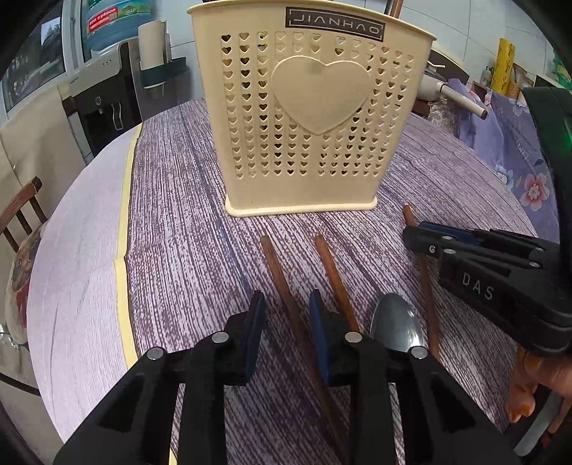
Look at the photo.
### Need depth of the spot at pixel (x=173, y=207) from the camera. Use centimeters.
It's 17.7 centimeters away.

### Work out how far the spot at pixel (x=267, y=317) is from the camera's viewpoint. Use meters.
It's 0.123 meters away.

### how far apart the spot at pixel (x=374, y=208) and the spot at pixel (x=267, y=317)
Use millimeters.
Estimated: 131 millimeters.

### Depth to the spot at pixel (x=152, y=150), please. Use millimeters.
Close to 247 millimeters.

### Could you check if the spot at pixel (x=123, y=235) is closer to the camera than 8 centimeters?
nope

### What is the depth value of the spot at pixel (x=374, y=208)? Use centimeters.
Roughly 18.3 centimeters from the viewpoint.

